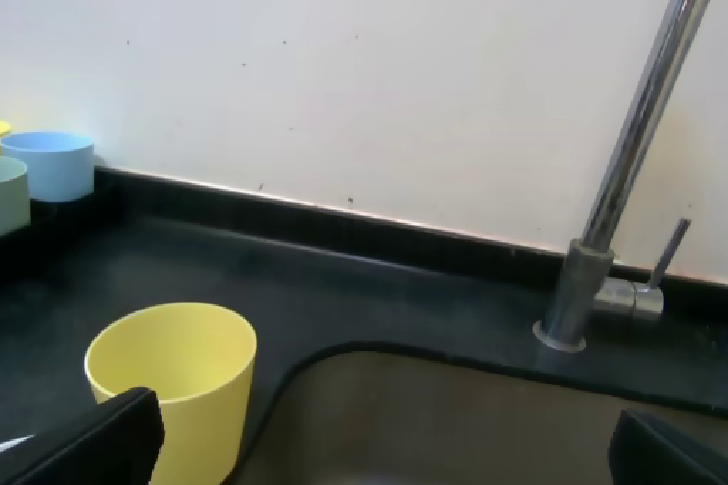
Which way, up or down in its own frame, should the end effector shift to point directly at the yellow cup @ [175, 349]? You'd move down.
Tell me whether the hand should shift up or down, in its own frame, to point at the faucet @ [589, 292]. Move the gripper down.
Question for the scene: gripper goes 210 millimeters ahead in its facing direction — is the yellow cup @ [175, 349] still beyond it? No
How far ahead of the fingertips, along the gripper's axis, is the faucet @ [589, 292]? Something like 26.7 centimeters.
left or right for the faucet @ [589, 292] My answer: right.
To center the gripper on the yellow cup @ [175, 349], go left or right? Hmm, left.
